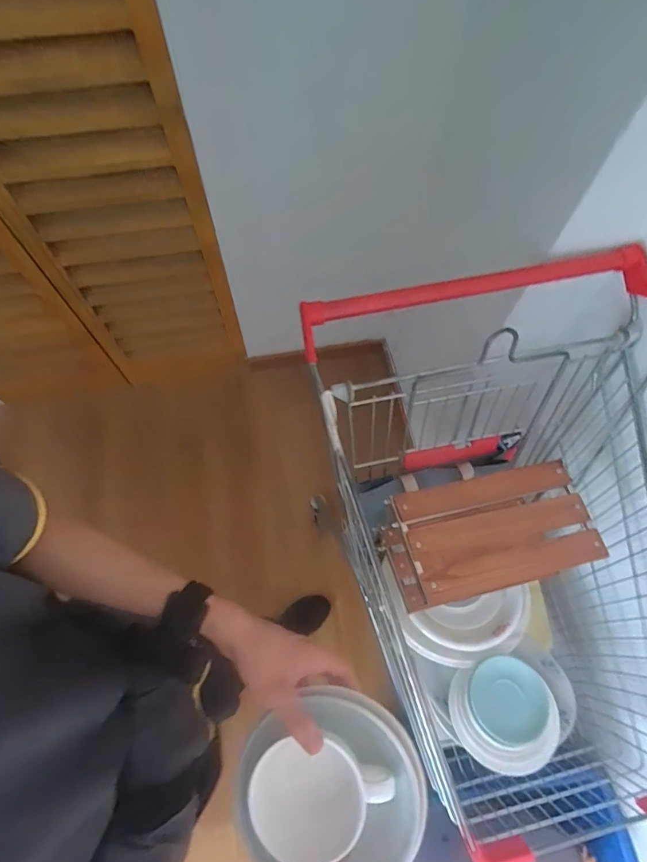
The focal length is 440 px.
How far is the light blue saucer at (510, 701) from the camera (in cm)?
77.8
